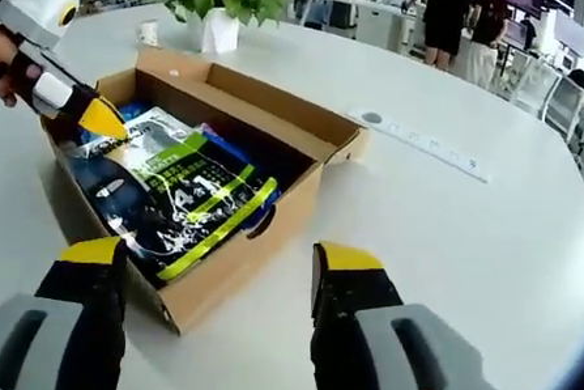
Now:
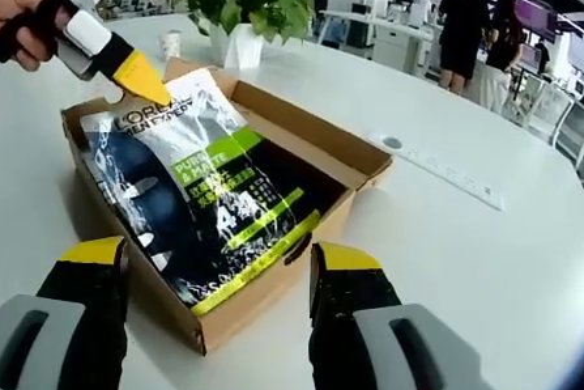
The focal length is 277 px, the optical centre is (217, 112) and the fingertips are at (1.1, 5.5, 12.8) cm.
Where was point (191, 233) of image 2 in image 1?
[153, 213]
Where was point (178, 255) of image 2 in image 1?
[142, 232]
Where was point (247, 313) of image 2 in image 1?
[216, 289]
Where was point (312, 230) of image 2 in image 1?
[276, 203]
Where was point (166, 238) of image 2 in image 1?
[132, 220]
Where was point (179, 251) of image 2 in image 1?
[143, 229]
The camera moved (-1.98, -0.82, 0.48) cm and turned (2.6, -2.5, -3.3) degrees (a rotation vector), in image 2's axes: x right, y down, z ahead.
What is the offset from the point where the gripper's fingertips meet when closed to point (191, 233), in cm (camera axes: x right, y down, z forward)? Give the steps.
Match in image 1: (153, 213)
Lens distortion: too large to triangulate
Depth ≈ 16.9 cm
Right of the camera ≈ -1.7 cm
Down from the camera ≈ 7.9 cm
From the fingertips = (right, down, depth) - fingertips = (-1.7, 7.9, 16.9) - (1.1, 5.5, 12.8) = (-2.8, 2.4, 4.1) cm
Between the fingers? no
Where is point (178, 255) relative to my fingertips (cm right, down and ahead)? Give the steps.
Match in image 1: (142, 232)
Lens distortion: too large to triangulate
Depth ≈ 15.9 cm
Right of the camera ≈ -2.5 cm
Down from the camera ≈ 9.2 cm
From the fingertips = (right, down, depth) - fingertips = (-2.5, 9.2, 15.9) - (1.1, 5.5, 12.8) = (-3.6, 3.7, 3.1) cm
Between the fingers? no
